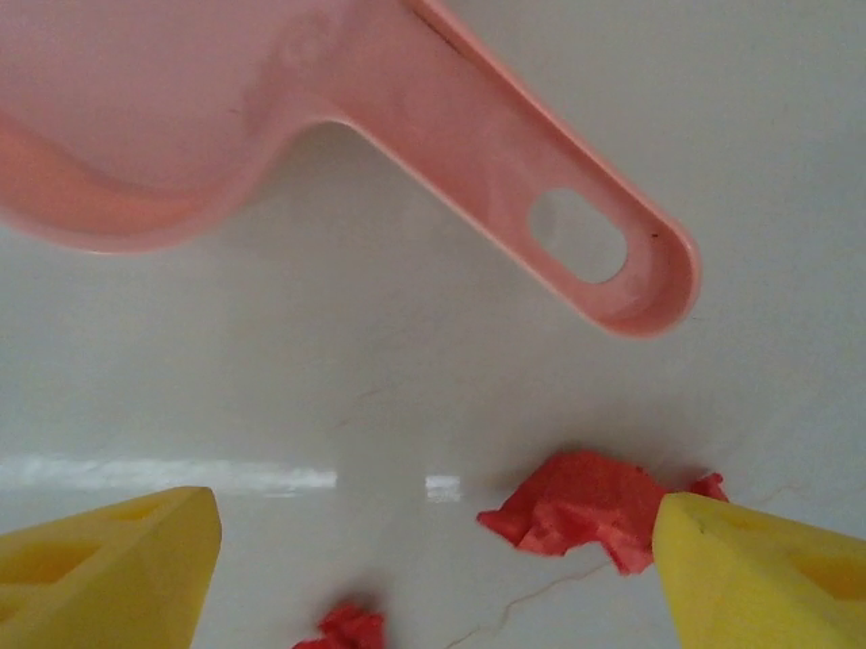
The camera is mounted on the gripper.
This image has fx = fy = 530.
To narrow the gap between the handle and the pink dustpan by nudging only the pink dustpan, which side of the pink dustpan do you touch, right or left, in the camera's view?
left
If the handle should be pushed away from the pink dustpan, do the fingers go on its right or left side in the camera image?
left
